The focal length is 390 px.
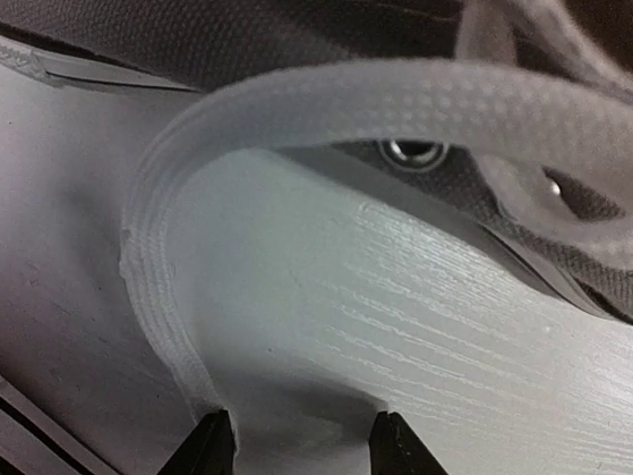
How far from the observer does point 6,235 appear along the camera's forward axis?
0.084 metres

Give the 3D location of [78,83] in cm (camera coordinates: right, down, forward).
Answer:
(-5.9, -3.8, 7.8)

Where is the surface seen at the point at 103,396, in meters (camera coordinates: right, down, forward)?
(-0.060, 0.045, 0.092)

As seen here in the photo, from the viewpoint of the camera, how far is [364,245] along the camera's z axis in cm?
8.7

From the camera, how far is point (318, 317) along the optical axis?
0.089m

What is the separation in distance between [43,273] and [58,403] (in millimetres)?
42

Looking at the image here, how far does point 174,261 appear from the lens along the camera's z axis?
8.6 cm

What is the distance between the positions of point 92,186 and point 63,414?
72 millimetres

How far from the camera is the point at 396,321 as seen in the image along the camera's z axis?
0.090 meters

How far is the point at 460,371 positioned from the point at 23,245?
0.123 m

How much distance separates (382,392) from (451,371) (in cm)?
1.9

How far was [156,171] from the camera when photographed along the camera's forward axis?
81 mm

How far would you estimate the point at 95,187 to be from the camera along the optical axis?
0.272 feet

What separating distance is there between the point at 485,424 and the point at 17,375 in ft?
0.471

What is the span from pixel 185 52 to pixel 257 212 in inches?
1.65

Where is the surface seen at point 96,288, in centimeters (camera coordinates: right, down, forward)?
(-5.6, 1.3, 8.7)

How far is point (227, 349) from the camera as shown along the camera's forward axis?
3.54 inches

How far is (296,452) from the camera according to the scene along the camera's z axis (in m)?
0.096
